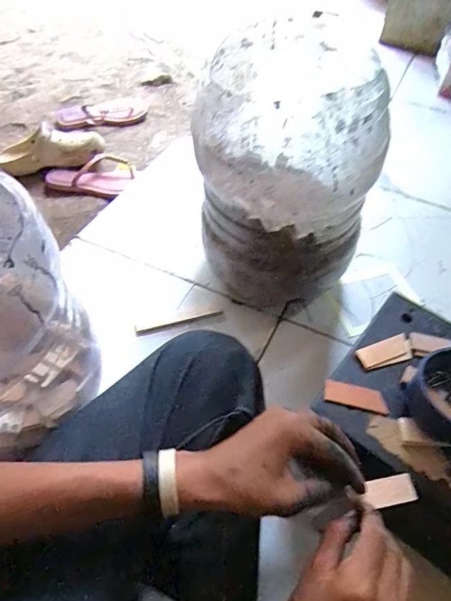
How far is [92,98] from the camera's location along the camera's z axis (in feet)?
3.84

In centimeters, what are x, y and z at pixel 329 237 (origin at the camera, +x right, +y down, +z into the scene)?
(13.4, -8.1, 53.2)

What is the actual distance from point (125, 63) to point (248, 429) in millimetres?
1176

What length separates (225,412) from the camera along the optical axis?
16.84 inches

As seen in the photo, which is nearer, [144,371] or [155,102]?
[144,371]

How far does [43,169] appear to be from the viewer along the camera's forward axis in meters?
0.96

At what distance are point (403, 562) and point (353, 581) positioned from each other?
64 millimetres

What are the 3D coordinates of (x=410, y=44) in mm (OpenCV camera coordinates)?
(555, -769, 1222)

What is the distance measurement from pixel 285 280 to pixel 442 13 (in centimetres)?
108.8

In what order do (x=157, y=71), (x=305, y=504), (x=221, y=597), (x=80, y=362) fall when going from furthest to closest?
(x=157, y=71)
(x=80, y=362)
(x=221, y=597)
(x=305, y=504)

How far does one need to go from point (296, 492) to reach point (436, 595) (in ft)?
0.85

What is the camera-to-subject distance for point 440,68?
1.02m

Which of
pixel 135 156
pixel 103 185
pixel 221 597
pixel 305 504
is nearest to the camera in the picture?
pixel 305 504

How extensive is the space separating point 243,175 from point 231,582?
0.40m

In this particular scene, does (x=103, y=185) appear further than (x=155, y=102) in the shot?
No

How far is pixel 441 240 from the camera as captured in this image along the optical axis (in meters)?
0.75

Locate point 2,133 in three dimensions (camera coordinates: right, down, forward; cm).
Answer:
(-56.4, -42.5, 107.8)

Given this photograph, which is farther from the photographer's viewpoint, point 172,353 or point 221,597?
point 172,353

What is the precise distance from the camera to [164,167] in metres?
0.87

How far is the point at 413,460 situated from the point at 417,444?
0.61 inches

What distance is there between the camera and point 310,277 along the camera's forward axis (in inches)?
22.93

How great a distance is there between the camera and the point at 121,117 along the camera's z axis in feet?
3.55

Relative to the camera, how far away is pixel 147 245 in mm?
897
